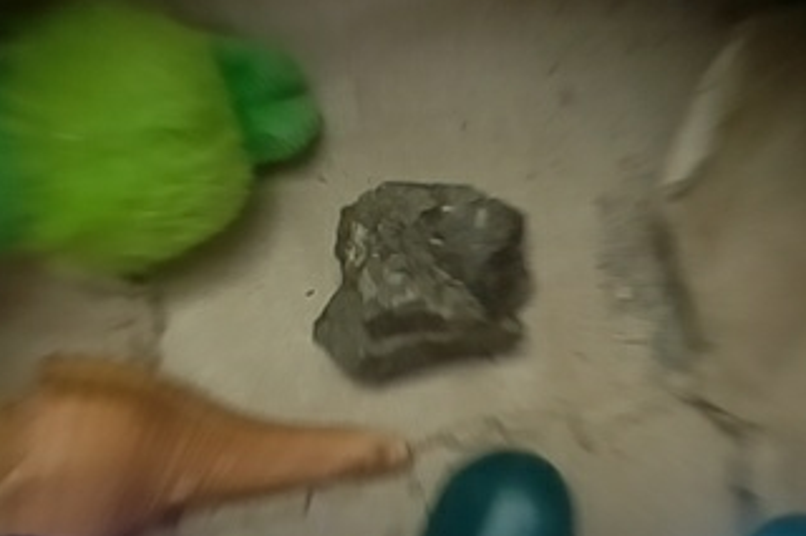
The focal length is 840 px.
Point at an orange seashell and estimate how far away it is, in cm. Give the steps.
Location: (109, 449)
Opposite edges: (132, 535), (149, 372)
Size in pixels = sqrt((149 - 132)^2 + (535 - 372)^2) = 164 px
True size ≈ 2.6 cm
Depth = focal length * true size / size in pixels = 840 * 2.6 / 164 = 13.3 cm
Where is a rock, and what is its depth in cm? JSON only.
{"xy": [434, 290], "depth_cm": 12.9}
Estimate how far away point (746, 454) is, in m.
0.150
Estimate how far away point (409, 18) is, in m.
0.159
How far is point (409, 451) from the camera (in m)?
0.152
